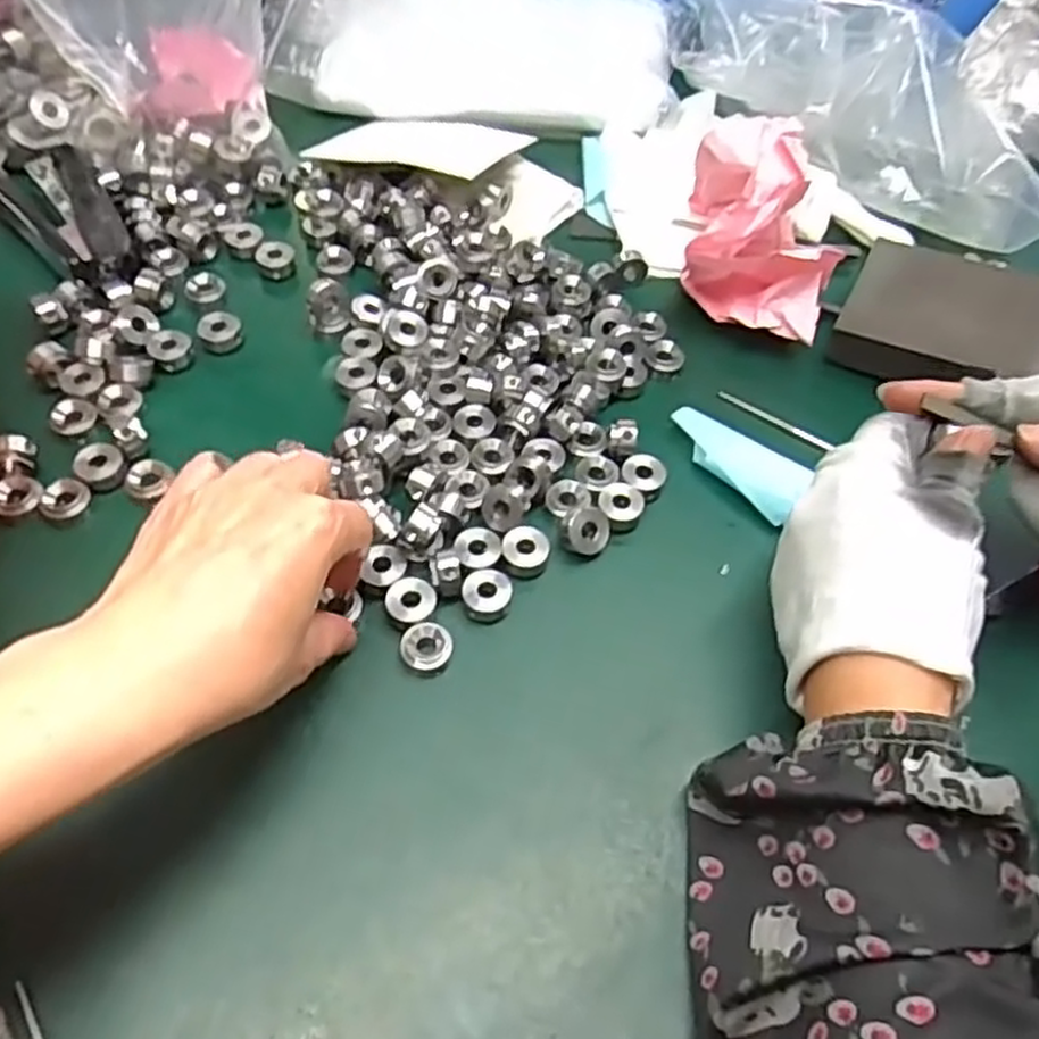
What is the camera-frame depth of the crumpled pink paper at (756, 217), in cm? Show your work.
Edge pixels: (781, 117), (781, 338)
Actual size across the view ≈ 11.0 cm
Size in the image = 338 - 117 = 221 px
Focal length ≈ 870 px
Distance from the camera = focal length * actual size / size in the image = 870 * 11.0 / 221 = 43.3 cm
